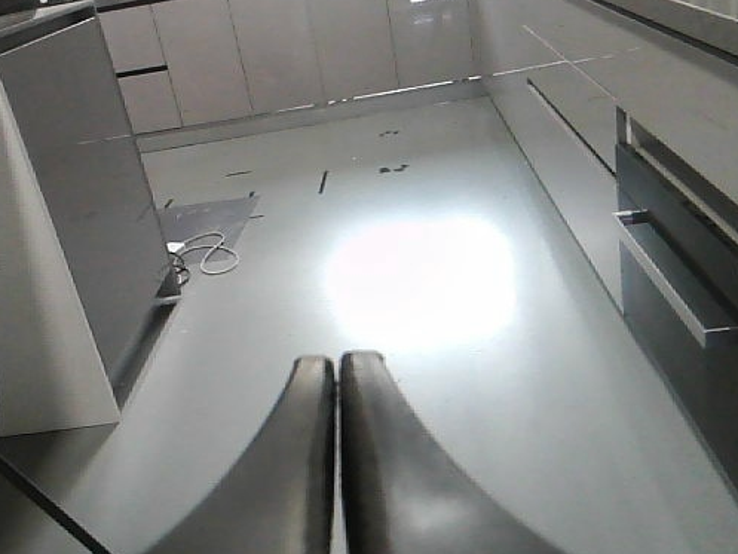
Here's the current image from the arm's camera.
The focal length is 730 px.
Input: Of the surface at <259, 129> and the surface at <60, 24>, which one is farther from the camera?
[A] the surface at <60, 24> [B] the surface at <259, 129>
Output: B
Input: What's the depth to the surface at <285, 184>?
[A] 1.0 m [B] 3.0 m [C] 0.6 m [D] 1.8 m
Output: B
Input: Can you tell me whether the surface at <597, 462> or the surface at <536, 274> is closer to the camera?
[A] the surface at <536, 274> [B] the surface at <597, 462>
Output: B
